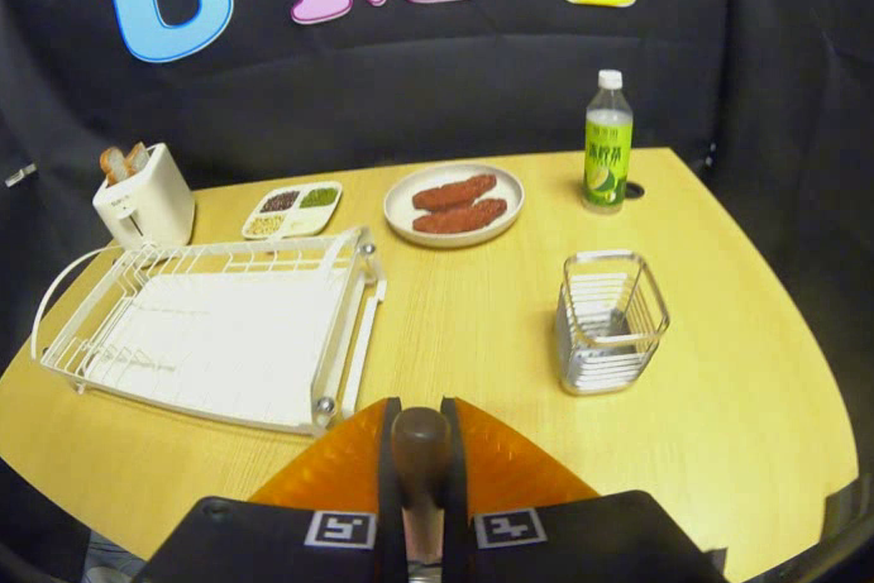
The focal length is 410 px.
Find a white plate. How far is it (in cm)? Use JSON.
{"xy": [445, 173], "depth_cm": 64.6}
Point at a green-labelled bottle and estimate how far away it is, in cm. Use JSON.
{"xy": [609, 116], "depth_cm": 44.9}
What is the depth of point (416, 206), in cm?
60.1
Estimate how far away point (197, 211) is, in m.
0.737
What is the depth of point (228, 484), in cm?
27.7
